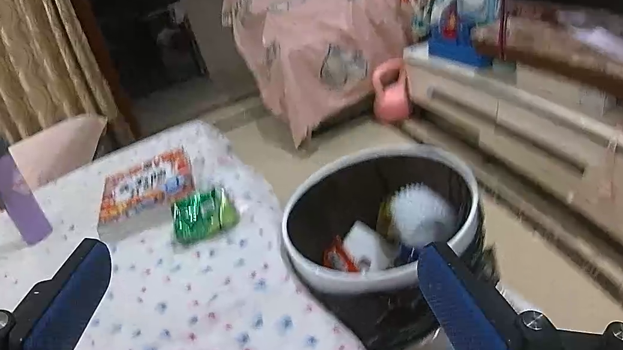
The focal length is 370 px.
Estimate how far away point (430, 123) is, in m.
1.435
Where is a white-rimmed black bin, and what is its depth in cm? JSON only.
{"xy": [382, 306], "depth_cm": 26.6}
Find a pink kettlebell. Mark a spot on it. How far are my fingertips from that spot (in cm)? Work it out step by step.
Where the fingertips would meet: pixel (264, 236), depth ≈ 12.9 cm
Pink kettlebell: pixel (392, 106), depth ≈ 151.0 cm
Forward = object depth - fingertip depth = 151.0 - 12.9 = 138.1 cm
Right of the fingertips ≈ 55.6 cm
Down from the fingertips ≈ -15.7 cm
Distance = √(forward² + right² + down²) = √(138.1² + 55.6² + (-15.7)²) = 149.7 cm
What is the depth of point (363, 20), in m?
1.443
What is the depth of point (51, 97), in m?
2.191
